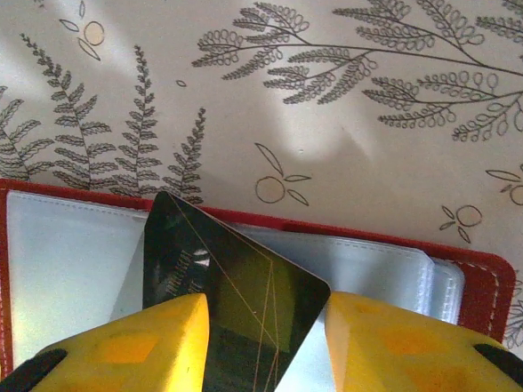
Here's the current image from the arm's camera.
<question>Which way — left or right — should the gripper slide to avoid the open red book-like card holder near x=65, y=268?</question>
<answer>right</answer>
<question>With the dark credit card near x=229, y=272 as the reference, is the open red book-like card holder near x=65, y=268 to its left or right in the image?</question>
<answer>left</answer>
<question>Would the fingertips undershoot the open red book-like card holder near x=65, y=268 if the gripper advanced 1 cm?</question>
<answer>yes</answer>
